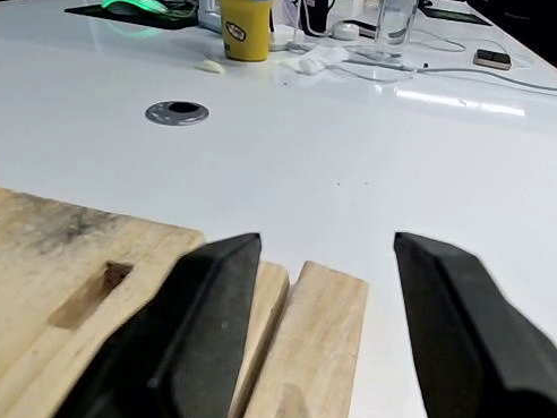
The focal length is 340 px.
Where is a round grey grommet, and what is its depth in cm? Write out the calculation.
Location: (178, 112)
Endpoints: (145, 113), (208, 113)
Size in the image = 208 - 145 = 63 px
Real size: about 6.0 cm
Depth = focal length * real size / size in the image = 340 * 6.0 / 63 = 32.4 cm
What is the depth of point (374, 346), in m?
0.166
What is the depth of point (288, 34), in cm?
61.8
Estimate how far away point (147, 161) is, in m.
0.274
